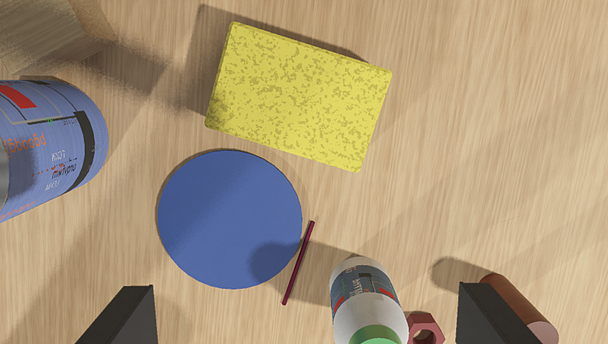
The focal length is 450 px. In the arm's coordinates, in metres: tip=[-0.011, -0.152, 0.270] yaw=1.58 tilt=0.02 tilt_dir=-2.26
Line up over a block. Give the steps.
Block: at (51, 34)
Going straight down, the gripper lands at: (308, 186)
Gap right in the picture ≈ -0.141 m
Gap up in the picture ≈ 0.098 m
Picture right, in the arm's axes = (cos(yaw), sin(yaw)) = (cos(1.58), sin(1.58)) = (-0.009, 1.000)
Picture up, in the arm's axes = (-sin(yaw), cos(yaw)) = (-1.000, -0.009)
Move = gap right × picture right + gap up × picture up = -0.141 × (-0.009, 1.000) + 0.098 × (-1.000, -0.009) = (-0.097, -0.142) m
Goal = tip + move = (-0.011, -0.152) + (-0.097, -0.142) = (-0.108, -0.294) m
Length of the move = √((-0.097)² + (-0.142)²) = 0.172 m
Lined up before moving (within 0.02 m)? 0.172 ≥ 0.02, so no
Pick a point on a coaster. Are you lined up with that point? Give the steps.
Coaster: at (230, 219)
Going straight down, the gripper lands at: (308, 186)
Gap right in the picture ≈ -0.054 m
Gap up in the picture ≈ -0.023 m
Picture right, in the arm's axes = (cos(yaw), sin(yaw)) = (cos(1.58), sin(1.58)) = (-0.009, 1.000)
Picture up, in the arm's axes = (-sin(yaw), cos(yaw)) = (-1.000, -0.009)
Move = gap right × picture right + gap up × picture up = -0.054 × (-0.009, 1.000) + (-0.023) × (-1.000, -0.009) = (0.023, -0.054) m
Goal = tip + move = (-0.011, -0.152) + (0.023, -0.054) = (0.012, -0.206) m
Length of the move = √(0.023² + (-0.054)²) = 0.059 m
Lined up (within 0.02 m)? 0.059 ≥ 0.02, so no
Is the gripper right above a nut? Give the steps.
Nut: at (422, 324)
Going straight down, the gripper lands at: (308, 186)
Gap right in the picture ≈ 0.079 m
Gap up in the picture ≈ -0.096 m
Picture right, in the arm's axes = (cos(yaw), sin(yaw)) = (cos(1.58), sin(1.58)) = (-0.009, 1.000)
Picture up, in the arm's axes = (-sin(yaw), cos(yaw)) = (-1.000, -0.009)
Move = gap right × picture right + gap up × picture up = 0.079 × (-0.009, 1.000) + (-0.096) × (-1.000, -0.009) = (0.095, 0.080) m
Goal = tip + move = (-0.011, -0.152) + (0.095, 0.080) = (0.084, -0.072) m
Length of the move = √(0.095² + 0.080²) = 0.124 m
Lined up (within 0.02 m)? 0.124 ≥ 0.02, so no
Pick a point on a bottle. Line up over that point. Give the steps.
Bottle: at (366, 304)
Going straight down, the gripper lands at: (308, 186)
Gap right in the picture ≈ 0.033 m
Gap up in the picture ≈ -0.053 m
Picture right, in the arm's axes = (cos(yaw), sin(yaw)) = (cos(1.58), sin(1.58)) = (-0.009, 1.000)
Picture up, in the arm's axes = (-sin(yaw), cos(yaw)) = (-1.000, -0.009)
Move = gap right × picture right + gap up × picture up = 0.033 × (-0.009, 1.000) + (-0.053) × (-1.000, -0.009) = (0.053, 0.033) m
Goal = tip + move = (-0.011, -0.152) + (0.053, 0.033) = (0.042, -0.119) m
Length of the move = √(0.053² + 0.033²) = 0.062 m
Lined up before moving (within 0.02 m)? 0.062 ≥ 0.02, so no
